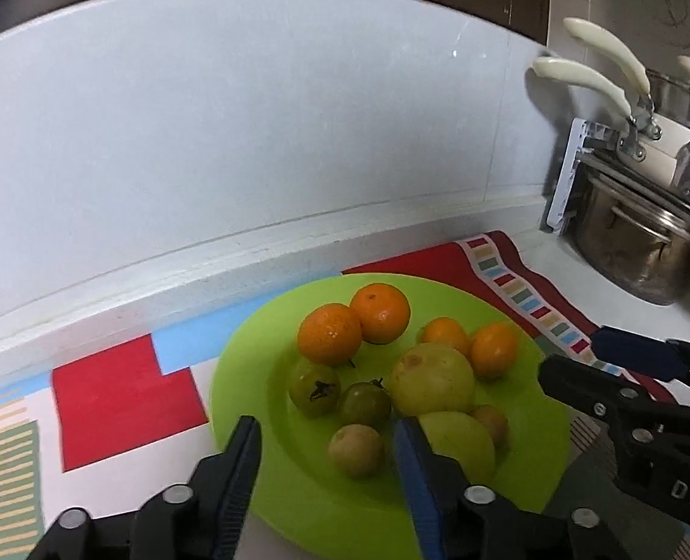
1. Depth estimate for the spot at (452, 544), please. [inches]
2.4
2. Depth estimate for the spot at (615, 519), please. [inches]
5.6
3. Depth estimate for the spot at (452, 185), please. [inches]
14.1
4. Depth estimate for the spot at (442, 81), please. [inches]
11.2
